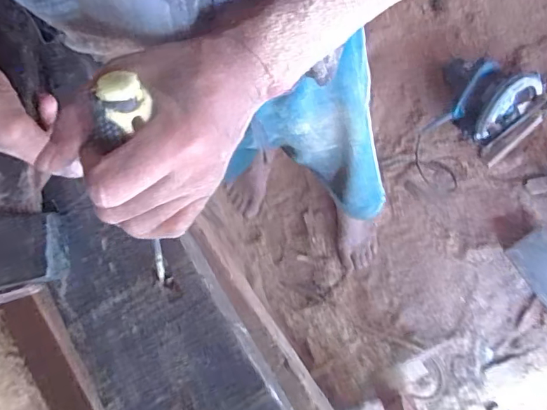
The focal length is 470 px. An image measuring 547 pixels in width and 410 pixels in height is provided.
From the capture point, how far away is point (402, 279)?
1.119m

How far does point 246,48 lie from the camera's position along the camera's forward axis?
11.30 inches

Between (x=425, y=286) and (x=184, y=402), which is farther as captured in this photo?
(x=425, y=286)

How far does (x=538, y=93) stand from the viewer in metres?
1.071

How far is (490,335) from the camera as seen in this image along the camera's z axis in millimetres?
1014

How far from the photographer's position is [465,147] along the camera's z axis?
1.149m

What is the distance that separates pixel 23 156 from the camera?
0.377 metres

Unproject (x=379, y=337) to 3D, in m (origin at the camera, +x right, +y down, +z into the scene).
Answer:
(0.243, 0.298, 1.062)

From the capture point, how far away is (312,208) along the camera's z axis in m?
1.212

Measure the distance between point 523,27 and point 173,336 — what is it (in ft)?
4.199

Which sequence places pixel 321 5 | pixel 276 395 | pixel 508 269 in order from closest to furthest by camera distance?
1. pixel 321 5
2. pixel 276 395
3. pixel 508 269

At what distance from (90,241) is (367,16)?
10.95 inches

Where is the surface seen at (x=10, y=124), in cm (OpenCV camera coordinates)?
(-18.7, -5.8, 36.2)

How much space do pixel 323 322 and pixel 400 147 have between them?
1.595 feet

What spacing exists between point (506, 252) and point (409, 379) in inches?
14.50

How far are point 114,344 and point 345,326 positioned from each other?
2.503ft

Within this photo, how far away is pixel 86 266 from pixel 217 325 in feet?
0.385

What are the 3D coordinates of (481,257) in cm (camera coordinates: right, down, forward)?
(49.4, 12.3, 107.9)

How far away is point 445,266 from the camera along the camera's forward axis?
3.605 feet

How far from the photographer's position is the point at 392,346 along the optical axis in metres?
1.045

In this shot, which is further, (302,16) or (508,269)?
(508,269)

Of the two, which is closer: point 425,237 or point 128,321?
point 128,321

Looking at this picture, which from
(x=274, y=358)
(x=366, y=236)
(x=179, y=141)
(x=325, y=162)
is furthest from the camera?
(x=366, y=236)
